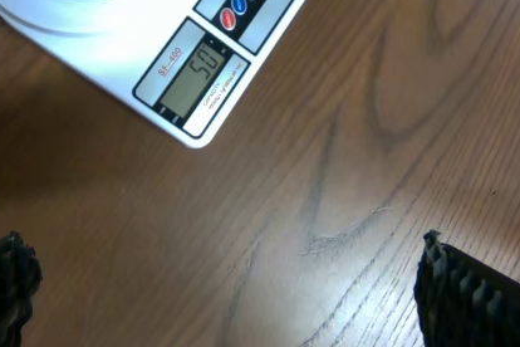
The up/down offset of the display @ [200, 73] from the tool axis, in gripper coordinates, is 2.2cm down.
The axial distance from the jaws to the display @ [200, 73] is 19.6cm.
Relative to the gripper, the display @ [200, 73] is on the left.
